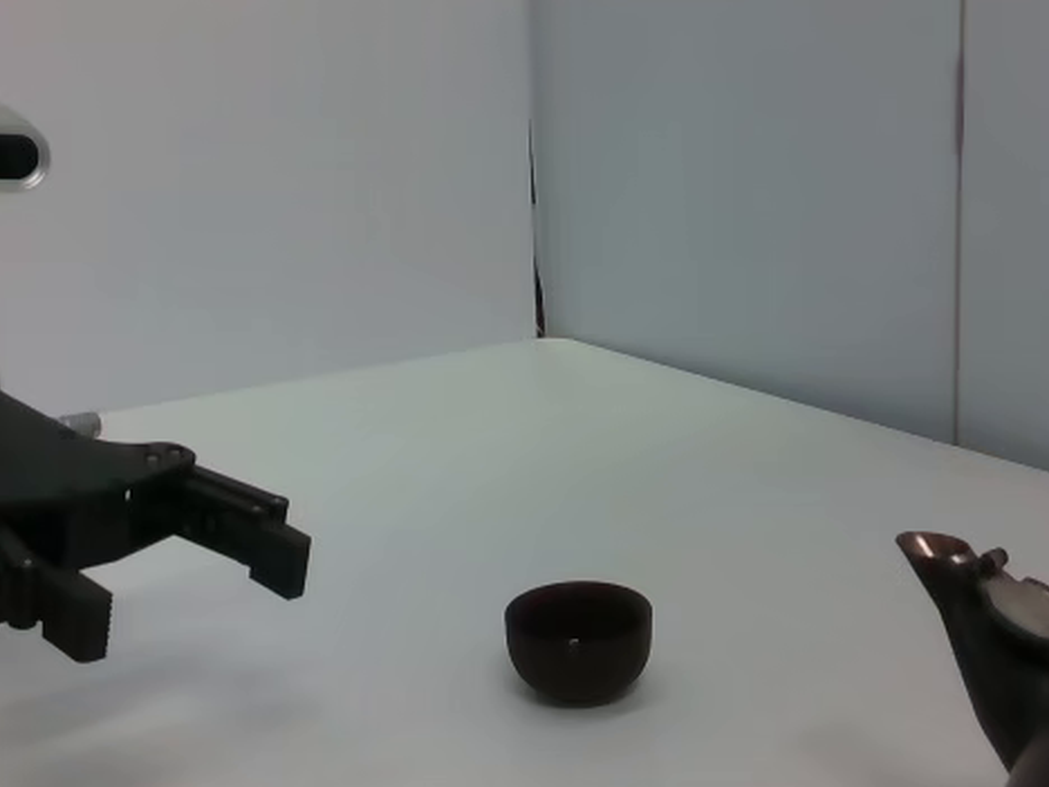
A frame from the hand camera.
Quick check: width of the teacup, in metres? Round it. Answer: 0.05 m
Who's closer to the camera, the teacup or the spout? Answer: Looks like the spout.
